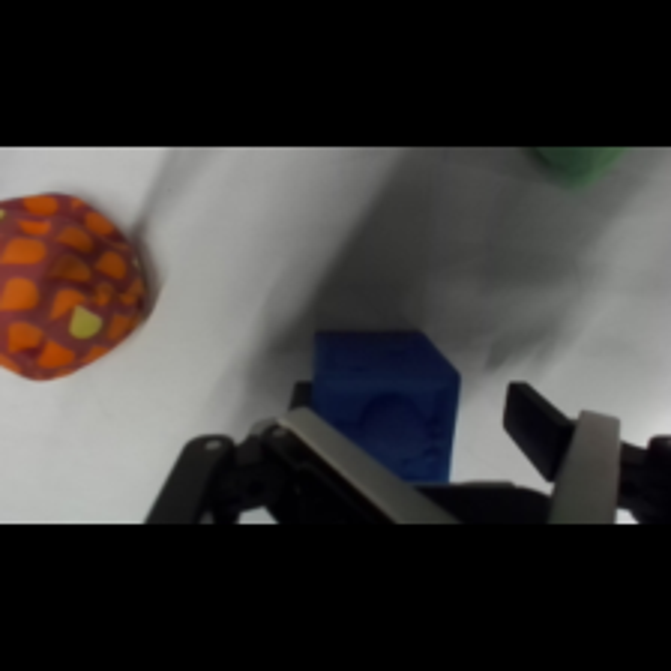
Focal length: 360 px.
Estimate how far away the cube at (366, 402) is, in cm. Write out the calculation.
Physical size ≈ 5.5 cm
Opposite edges: (311, 399), (455, 408)
Apparent size = √((455 - 311)² + (408 - 399)²) = 144 px
Depth = focal length · physical size / apparent size = 360 · 5.5 / 144 = 13.8 cm
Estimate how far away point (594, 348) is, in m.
0.192
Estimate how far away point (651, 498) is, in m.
0.100
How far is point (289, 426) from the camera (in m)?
0.106
